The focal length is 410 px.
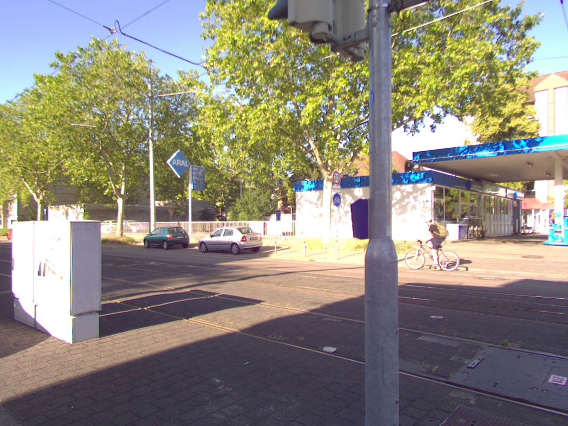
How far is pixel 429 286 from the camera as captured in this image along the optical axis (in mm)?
8771

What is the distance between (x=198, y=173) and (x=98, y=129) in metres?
7.95

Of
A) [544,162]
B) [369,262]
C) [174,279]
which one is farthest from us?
[544,162]

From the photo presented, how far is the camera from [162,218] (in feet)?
171

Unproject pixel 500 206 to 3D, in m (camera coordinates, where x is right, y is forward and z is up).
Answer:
(18.44, 35.42, 0.53)

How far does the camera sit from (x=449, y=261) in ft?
44.0

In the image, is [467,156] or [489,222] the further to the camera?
[489,222]

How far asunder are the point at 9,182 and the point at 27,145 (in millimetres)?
7747

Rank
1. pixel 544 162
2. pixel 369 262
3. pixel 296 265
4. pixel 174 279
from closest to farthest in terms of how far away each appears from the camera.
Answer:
pixel 174 279 → pixel 296 265 → pixel 369 262 → pixel 544 162

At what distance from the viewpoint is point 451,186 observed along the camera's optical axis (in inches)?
1000

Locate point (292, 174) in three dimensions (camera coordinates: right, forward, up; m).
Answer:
(1.36, 63.17, 5.70)

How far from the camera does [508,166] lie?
25152mm

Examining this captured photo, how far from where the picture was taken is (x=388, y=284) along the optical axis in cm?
910

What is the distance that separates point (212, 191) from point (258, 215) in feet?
103

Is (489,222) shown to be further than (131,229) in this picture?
No

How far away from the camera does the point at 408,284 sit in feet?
30.0

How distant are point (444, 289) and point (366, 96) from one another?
7559 mm

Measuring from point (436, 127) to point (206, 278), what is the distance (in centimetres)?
1565

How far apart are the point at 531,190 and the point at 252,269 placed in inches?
2198

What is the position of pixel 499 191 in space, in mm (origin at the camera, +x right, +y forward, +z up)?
(17984, 34664, 1723)

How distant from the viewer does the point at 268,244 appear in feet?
82.9

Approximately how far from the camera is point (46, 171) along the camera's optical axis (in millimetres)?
39636

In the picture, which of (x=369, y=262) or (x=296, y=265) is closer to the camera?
(x=296, y=265)
